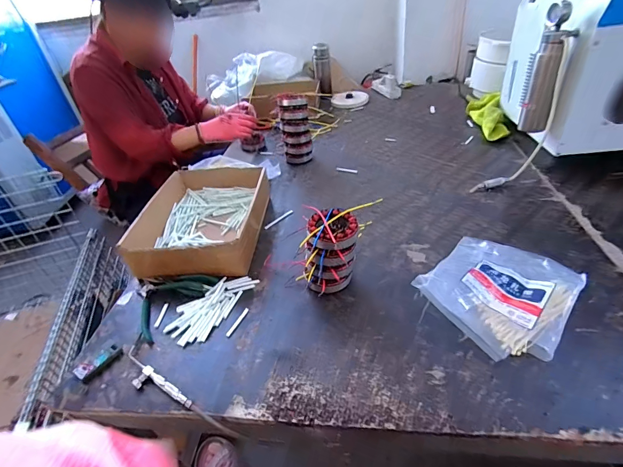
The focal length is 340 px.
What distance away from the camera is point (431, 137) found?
1104 mm

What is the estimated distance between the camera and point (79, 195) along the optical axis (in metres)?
1.225

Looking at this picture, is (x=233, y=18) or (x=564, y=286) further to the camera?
(x=233, y=18)

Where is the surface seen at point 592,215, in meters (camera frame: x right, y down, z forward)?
(0.583, -0.038, 0.702)

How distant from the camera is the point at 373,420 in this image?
1.431 ft

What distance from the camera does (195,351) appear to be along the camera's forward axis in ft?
1.791

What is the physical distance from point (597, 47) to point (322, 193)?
648 millimetres

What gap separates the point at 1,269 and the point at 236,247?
1195 mm

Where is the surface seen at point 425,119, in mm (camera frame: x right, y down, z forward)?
(410, -410, 1222)

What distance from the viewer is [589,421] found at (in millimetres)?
408

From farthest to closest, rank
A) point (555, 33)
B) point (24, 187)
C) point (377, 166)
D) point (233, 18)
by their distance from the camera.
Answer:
point (233, 18)
point (24, 187)
point (377, 166)
point (555, 33)

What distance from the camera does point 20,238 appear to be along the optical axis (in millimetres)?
1202

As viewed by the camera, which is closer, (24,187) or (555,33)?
(555,33)

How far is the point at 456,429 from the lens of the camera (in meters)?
0.419

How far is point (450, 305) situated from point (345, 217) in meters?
0.219

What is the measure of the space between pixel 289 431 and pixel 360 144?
0.884m

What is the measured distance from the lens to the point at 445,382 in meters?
0.465

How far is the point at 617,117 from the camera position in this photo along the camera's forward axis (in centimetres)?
76.4

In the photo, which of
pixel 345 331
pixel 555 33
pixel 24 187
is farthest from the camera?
pixel 24 187

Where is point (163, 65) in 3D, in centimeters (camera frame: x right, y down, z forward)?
(-48.6, -54.9, 111.1)

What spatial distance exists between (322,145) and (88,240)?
2.902ft

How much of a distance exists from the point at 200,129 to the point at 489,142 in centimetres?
86.4

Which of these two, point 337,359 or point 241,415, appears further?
point 337,359
